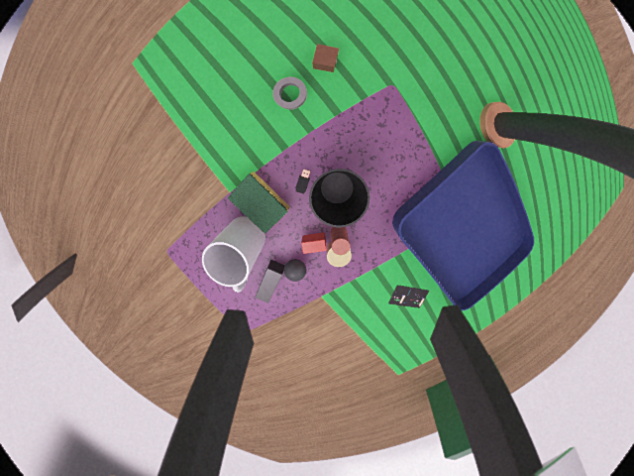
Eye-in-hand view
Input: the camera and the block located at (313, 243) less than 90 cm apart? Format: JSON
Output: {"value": true}
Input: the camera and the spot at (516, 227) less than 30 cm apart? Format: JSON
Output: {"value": false}
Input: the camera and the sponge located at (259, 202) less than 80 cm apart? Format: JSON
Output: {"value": true}
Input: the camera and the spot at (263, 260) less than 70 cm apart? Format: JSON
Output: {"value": true}
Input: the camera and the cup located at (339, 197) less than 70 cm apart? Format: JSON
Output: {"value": true}
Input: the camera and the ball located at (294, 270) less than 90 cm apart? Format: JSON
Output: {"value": true}
